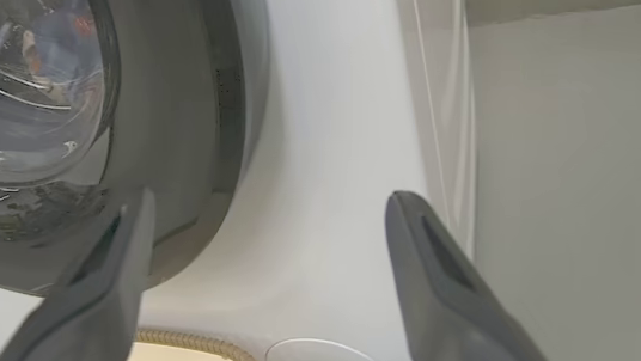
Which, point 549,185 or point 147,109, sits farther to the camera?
point 549,185

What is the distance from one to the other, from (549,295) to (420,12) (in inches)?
14.63

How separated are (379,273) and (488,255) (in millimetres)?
282

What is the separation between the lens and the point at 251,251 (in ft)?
1.347

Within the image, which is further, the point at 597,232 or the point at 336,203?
the point at 597,232

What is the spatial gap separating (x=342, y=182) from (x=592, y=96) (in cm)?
58.7

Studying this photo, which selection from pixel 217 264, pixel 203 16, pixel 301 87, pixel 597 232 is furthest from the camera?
pixel 597 232

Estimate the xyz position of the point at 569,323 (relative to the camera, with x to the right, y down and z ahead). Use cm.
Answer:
(22.0, 12.5, 56.1)

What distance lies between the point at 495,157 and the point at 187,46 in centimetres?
57.2

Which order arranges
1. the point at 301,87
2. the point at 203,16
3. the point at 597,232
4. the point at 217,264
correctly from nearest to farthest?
the point at 203,16, the point at 301,87, the point at 217,264, the point at 597,232

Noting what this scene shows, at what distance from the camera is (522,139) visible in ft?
2.545

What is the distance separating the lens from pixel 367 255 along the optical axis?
386 millimetres

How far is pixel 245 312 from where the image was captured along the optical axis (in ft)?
1.505

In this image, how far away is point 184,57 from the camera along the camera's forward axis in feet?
0.864

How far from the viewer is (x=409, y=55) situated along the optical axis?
11.68 inches

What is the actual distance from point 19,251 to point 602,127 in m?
0.675

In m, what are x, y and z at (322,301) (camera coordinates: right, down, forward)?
(0.001, 0.086, 0.429)

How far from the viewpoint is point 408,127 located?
31.5 centimetres

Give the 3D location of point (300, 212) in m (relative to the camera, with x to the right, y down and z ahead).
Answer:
(-0.013, 0.020, 0.374)

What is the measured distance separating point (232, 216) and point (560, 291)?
353mm

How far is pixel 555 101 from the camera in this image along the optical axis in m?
0.819

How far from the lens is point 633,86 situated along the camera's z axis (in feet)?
2.639
